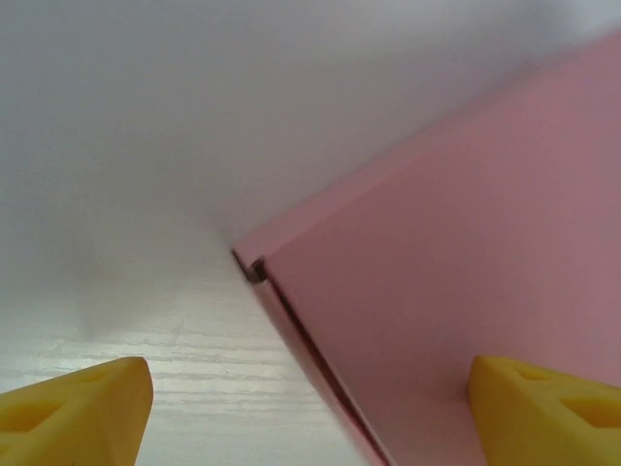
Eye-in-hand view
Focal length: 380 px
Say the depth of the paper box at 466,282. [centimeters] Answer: Approximately 9.8 centimeters
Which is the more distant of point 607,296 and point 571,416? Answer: Point 607,296
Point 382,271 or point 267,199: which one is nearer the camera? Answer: Point 382,271
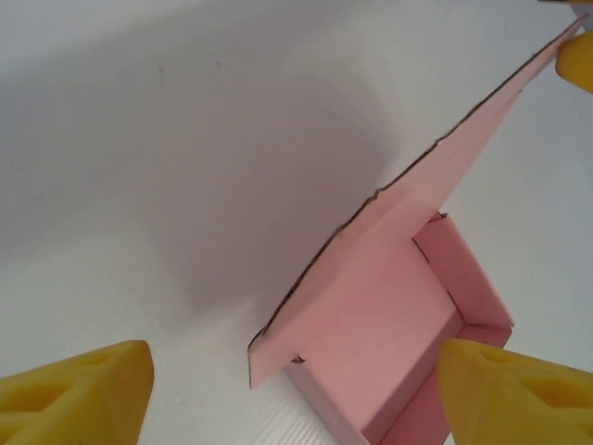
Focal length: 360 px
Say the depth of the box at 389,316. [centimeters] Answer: Approximately 27.0 centimeters
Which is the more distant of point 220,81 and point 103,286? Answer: Point 220,81
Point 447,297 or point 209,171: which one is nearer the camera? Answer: Point 209,171
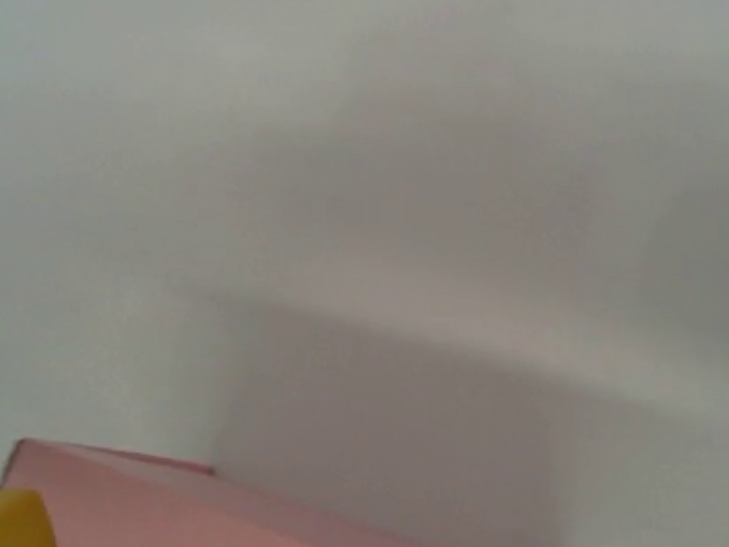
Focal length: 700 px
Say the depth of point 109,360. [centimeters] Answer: Approximately 33.0 centimeters
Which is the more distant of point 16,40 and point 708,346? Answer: Point 16,40
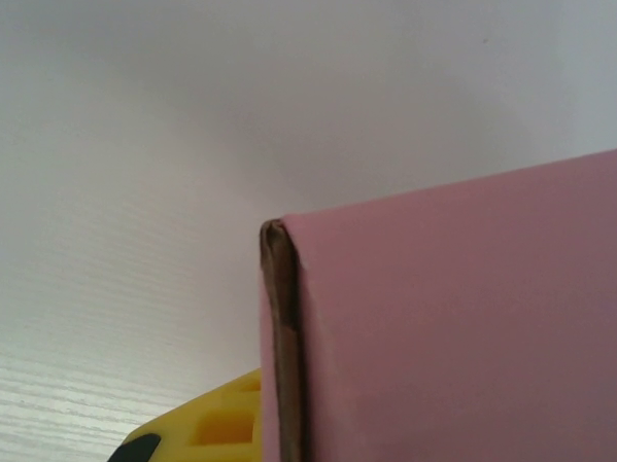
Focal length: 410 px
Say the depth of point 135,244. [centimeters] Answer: Approximately 20.1 centimeters
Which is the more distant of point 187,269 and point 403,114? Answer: Point 403,114
